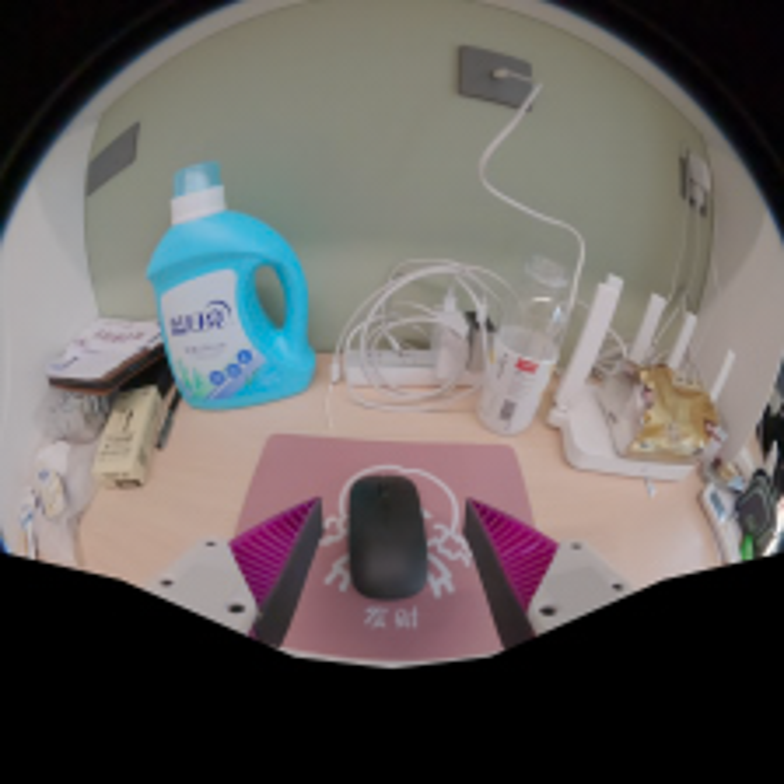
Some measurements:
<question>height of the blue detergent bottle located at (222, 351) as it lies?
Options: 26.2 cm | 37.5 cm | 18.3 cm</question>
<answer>26.2 cm</answer>
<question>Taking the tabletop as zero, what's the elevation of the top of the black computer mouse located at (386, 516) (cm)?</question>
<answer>3.0 cm</answer>
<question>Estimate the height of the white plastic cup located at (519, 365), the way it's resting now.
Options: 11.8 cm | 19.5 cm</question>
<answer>11.8 cm</answer>
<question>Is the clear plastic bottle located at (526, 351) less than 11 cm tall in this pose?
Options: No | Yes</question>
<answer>No</answer>
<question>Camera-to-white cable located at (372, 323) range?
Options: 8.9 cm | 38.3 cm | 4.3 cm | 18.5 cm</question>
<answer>38.3 cm</answer>
